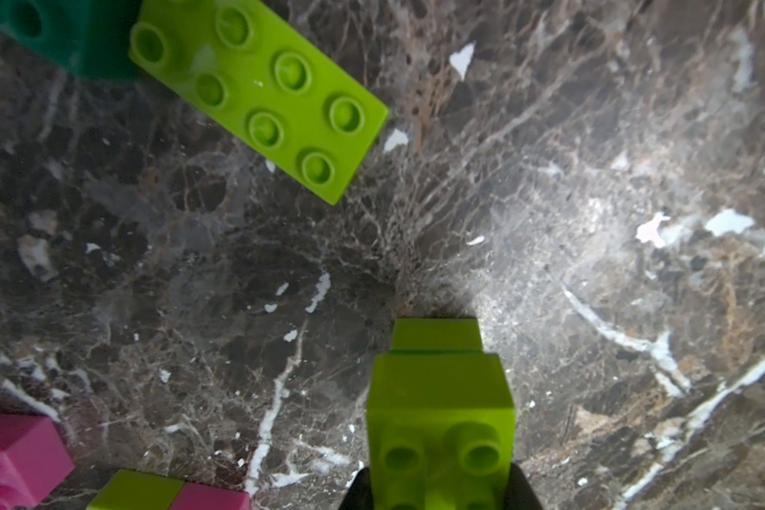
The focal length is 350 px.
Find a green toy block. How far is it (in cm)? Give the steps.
Location: (209, 42)
Edge pixels: (220, 123), (290, 26)
Span in the image = √((290 − 220)² + (123 − 26)²) = 120 px
Real span ≈ 3.1 cm
Distance from the camera = focal length × real span ÷ span in the image = 350 × 3.1 ÷ 120 = 9.0 cm
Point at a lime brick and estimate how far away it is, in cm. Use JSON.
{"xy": [440, 410], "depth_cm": 7.1}
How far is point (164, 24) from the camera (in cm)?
8.8
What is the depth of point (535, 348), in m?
0.137
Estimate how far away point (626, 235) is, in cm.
11.8
